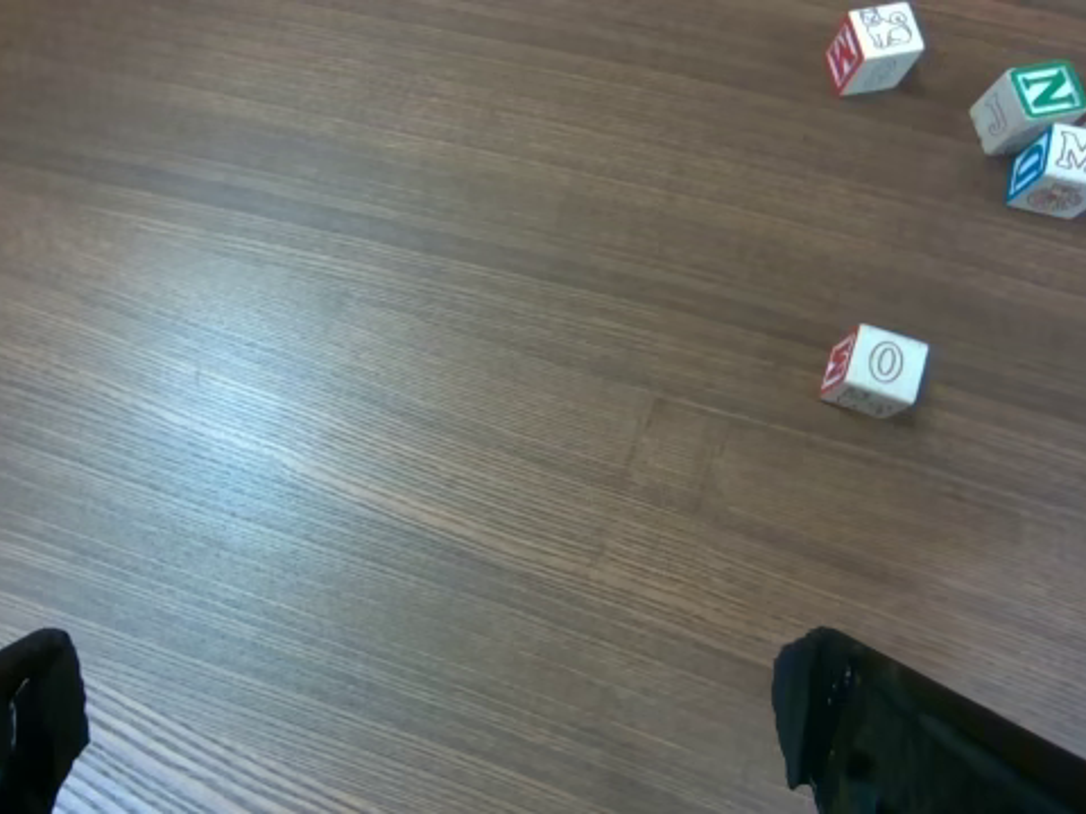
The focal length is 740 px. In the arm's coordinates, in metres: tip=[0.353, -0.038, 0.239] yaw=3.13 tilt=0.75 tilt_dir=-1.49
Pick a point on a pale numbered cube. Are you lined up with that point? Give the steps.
Pale numbered cube: pixel (1066, 166)
Spot straight below the gripper: (481, 643)
Error right in the picture ~ 0.285 m
Error up in the picture ~ 0.224 m
Picture right, in the arm's axes = (cos(yaw), sin(yaw)) = (cos(3.13), sin(3.13)) = (-1.000, 0.012)
Picture up, in the arm's axes = (-sin(yaw), cos(yaw)) = (-0.012, -1.000)
Move = error right * picture right + error up * picture up = 0.285 * (-1.000, 0.012) + 0.224 * (-0.012, -1.000) = (-0.288, -0.221) m
New position = tip + move = (0.353, -0.038) + (-0.288, -0.221) = (0.065, -0.259) m
Length of the move = sqrt((-0.288)**2 + (-0.221)**2) = 0.363 m
Lined up (within 0.02 m)? 0.363 >= 0.02, so no
